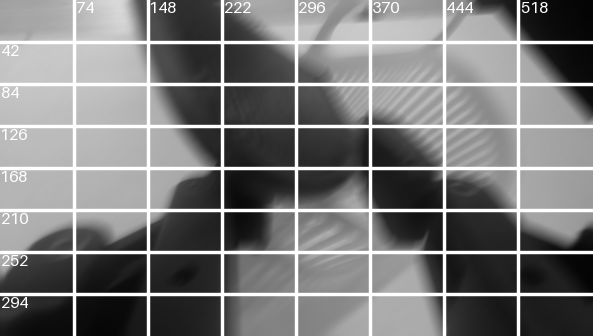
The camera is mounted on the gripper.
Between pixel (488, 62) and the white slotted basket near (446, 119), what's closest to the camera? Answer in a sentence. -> It's the white slotted basket near (446, 119).
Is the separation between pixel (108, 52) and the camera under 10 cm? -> no
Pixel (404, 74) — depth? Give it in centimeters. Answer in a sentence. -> It's about 18.3 cm away.
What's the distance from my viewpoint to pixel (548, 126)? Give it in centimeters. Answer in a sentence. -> Pixel (548, 126) sits about 37.4 cm away.
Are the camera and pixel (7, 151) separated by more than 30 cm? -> no
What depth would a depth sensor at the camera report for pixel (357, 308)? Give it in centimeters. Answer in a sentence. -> It's about 18.9 cm away.
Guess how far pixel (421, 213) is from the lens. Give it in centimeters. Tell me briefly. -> About 8.5 cm.
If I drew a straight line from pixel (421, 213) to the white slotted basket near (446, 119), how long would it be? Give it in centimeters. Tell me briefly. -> About 13.4 cm.
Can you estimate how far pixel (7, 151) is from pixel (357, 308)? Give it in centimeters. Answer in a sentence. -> I'd say 21.6 cm.
